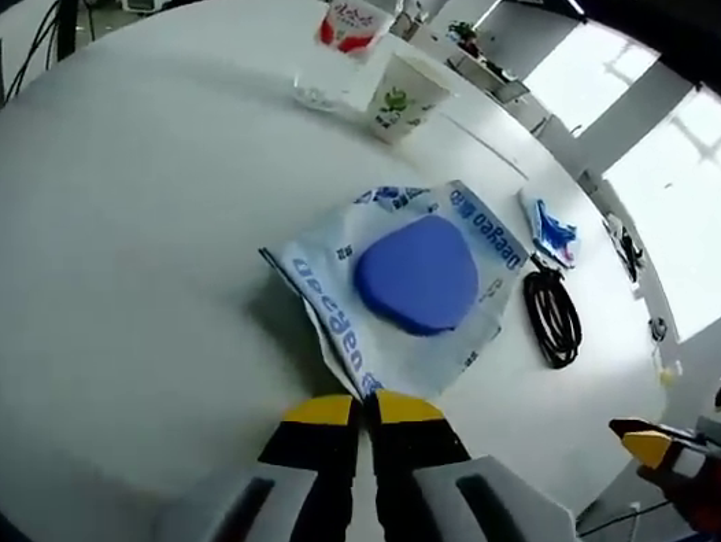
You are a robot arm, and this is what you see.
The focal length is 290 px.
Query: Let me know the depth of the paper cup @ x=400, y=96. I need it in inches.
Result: Somewhere near 8.6 inches.
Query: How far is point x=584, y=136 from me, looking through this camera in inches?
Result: Point x=584, y=136 sits about 86.1 inches away.
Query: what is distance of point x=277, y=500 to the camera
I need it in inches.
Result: The camera is 1.9 inches from point x=277, y=500.
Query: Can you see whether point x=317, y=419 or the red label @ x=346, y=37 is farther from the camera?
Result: The more distant is the red label @ x=346, y=37.
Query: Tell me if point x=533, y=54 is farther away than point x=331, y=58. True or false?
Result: True.
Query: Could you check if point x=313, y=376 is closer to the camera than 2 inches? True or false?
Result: False.
